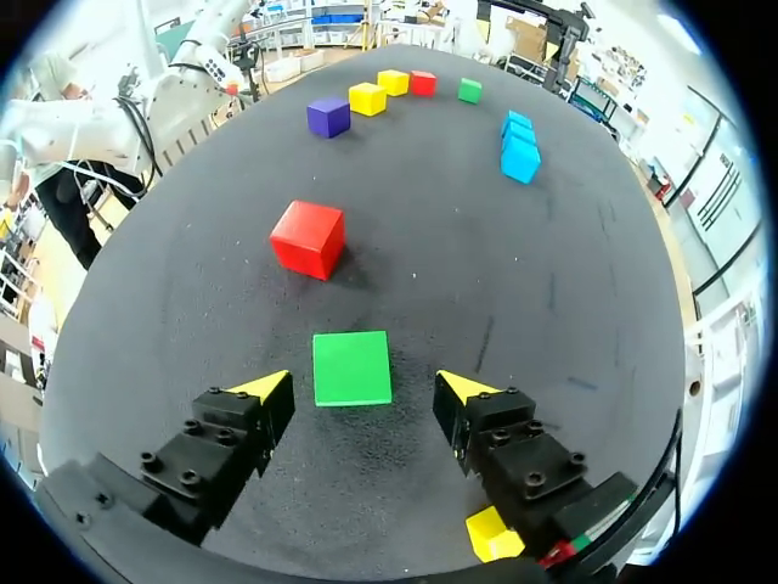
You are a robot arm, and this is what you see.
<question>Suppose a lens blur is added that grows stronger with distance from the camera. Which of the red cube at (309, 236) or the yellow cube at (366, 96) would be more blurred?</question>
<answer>the yellow cube</answer>
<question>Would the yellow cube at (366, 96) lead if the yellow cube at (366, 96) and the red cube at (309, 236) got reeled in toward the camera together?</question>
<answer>no</answer>
